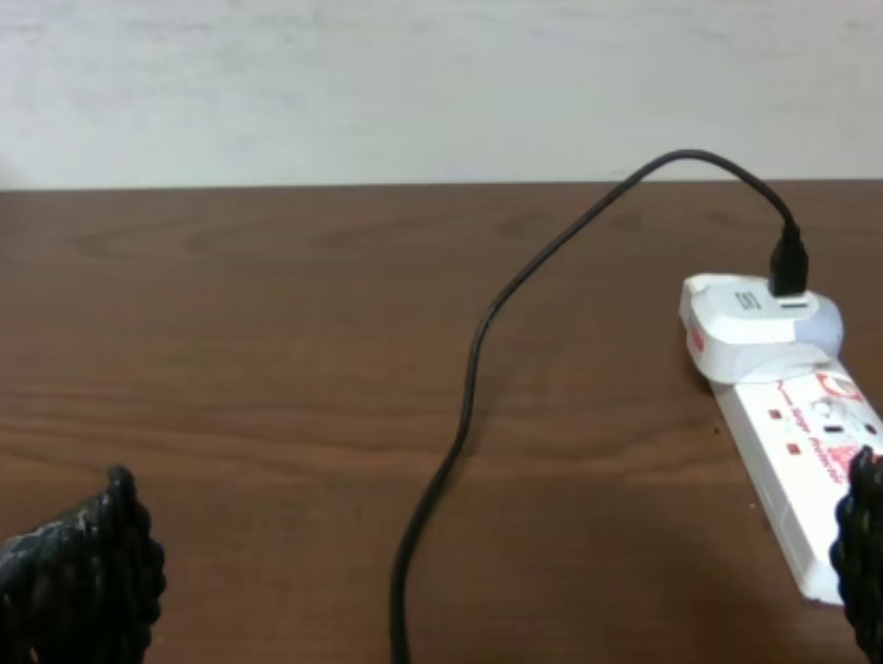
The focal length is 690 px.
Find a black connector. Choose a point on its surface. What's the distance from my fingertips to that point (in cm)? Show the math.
Where the fingertips would meet: pixel (480, 546), depth ≈ 9.5 cm
Black connector: pixel (790, 270), depth ≈ 33.5 cm
Forward = object depth − fingertip depth = 33.5 − 9.5 = 24.0 cm
Right of the fingertips ≈ 15.0 cm
Down from the fingertips ≈ -4.5 cm
Straight-line distance = √(forward² + right² + down²) = √(24.0² + 15.0² + (-4.5)²) = 28.7 cm
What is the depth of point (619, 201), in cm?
57.8
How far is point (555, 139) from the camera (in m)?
0.59
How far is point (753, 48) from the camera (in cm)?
55.3
